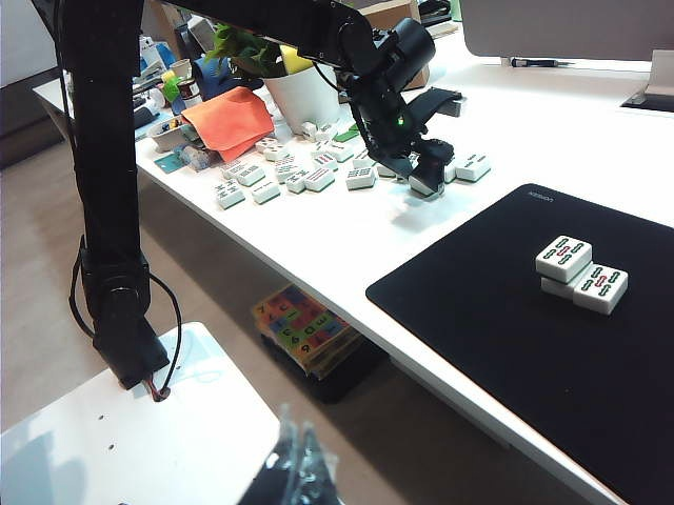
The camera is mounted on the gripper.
nearer the camera? point (72, 133) or point (1, 306)
Point (72, 133).

nearer the camera? point (130, 165) or point (88, 376)
Point (130, 165).

nearer the camera? point (645, 243) or point (515, 58)
Point (645, 243).

Tell me how far into the scene point (493, 31) sits, measured from the camera.
1018 millimeters.

In the actual world, point (493, 31) is how far from point (1, 306)?
2431 millimeters.

